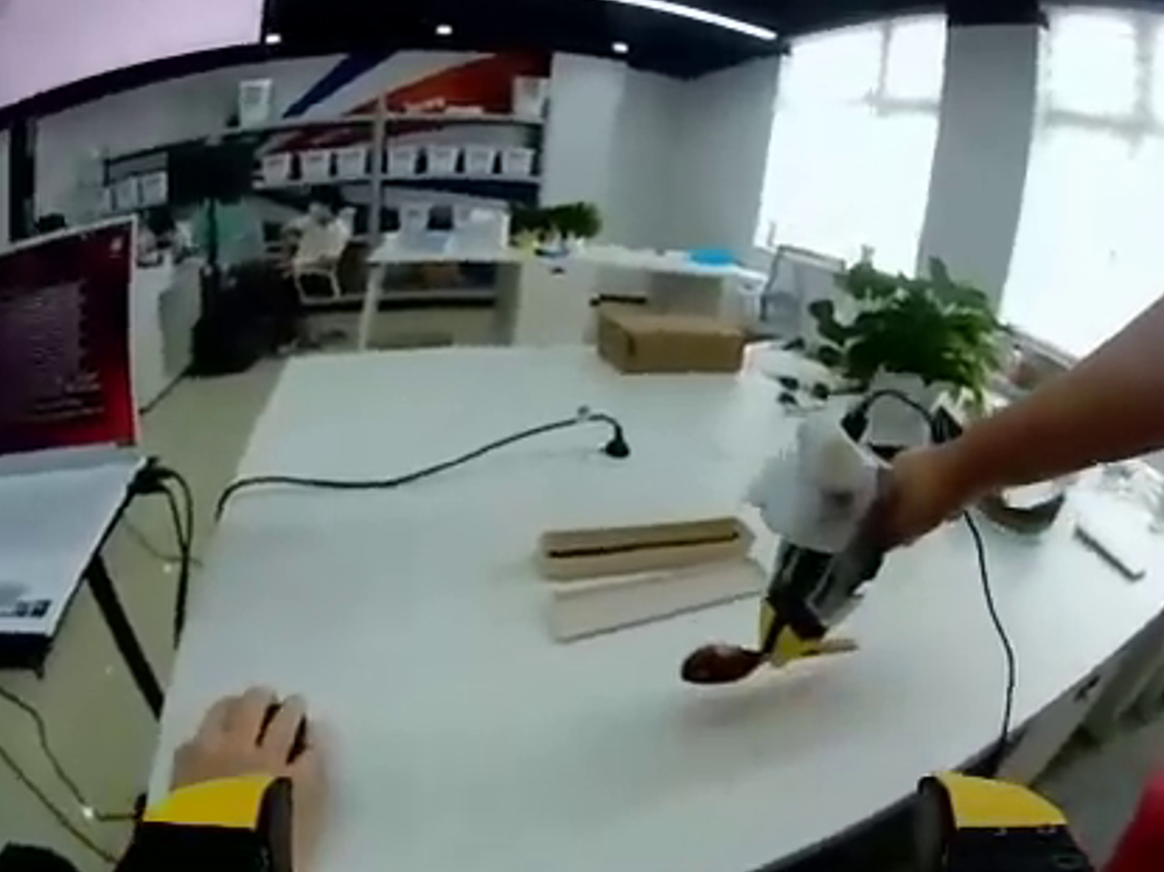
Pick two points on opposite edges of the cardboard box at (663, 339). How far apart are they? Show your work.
True size ≈ 32.9 cm
Opposite edges: (598, 339), (744, 339)
Size in the image = 744 - 598 = 146 px
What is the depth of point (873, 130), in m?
3.143
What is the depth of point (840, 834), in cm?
36.2
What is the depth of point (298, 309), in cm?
400.0
